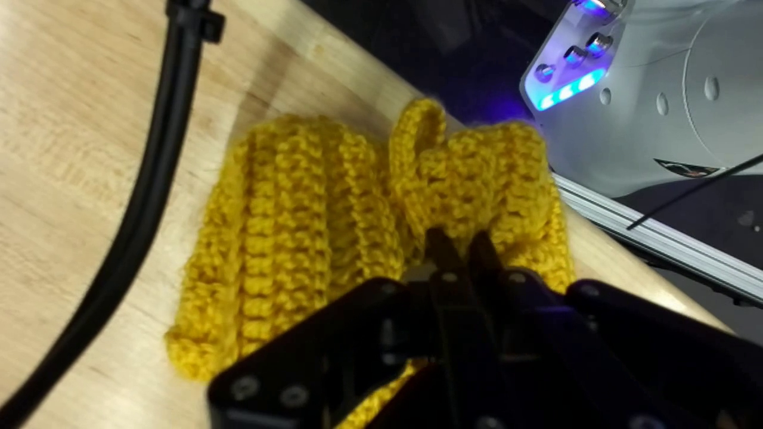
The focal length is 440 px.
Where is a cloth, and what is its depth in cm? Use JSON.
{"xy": [286, 226], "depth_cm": 15.6}
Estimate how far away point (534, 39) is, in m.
0.398
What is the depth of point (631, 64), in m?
0.306
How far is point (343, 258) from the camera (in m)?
0.157
